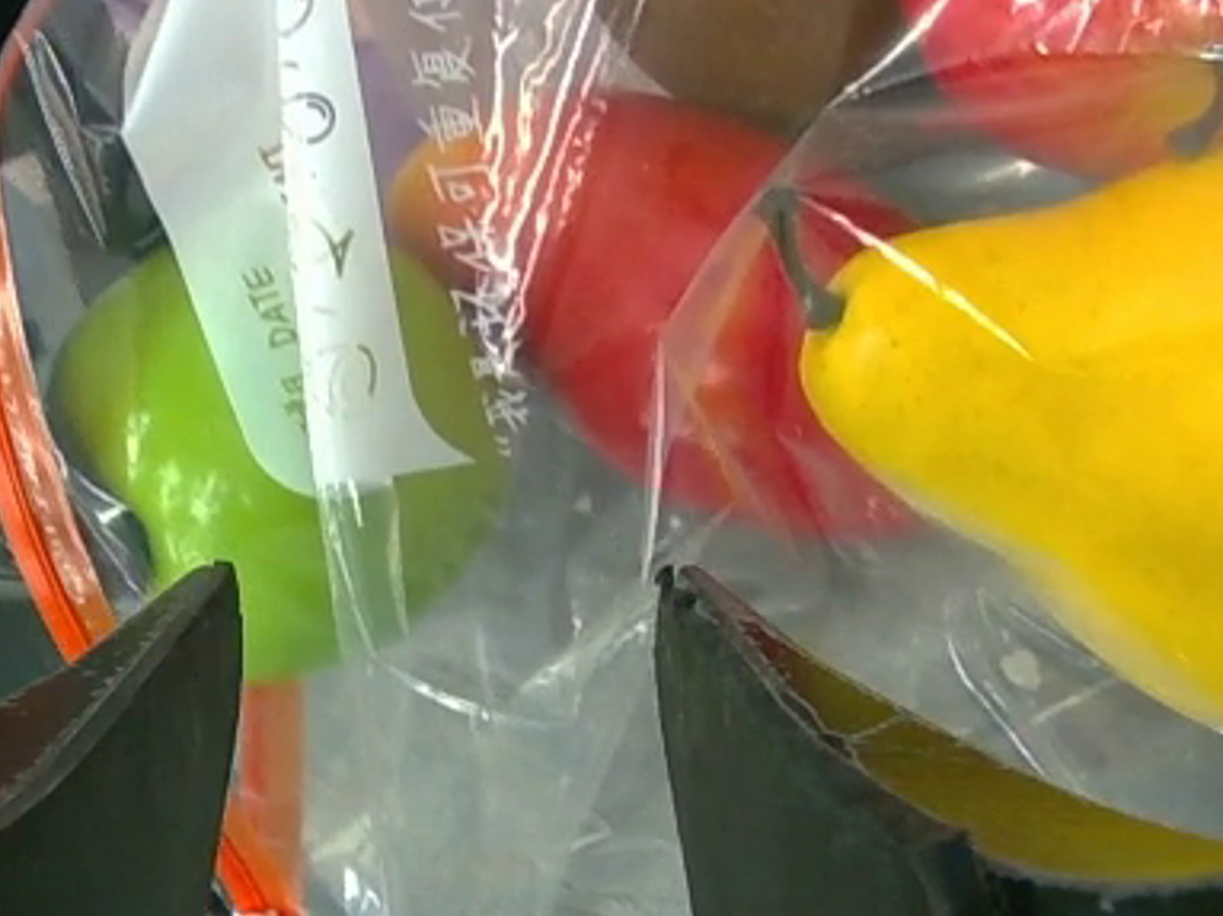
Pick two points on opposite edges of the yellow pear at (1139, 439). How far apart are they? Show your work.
Physical size ≈ 6.0 cm
Opposite edges: (1139, 173), (1139, 684)
Size in pixels = 684 − 173 = 511 px
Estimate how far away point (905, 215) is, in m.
0.159
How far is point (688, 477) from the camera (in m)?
0.185
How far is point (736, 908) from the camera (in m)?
0.105
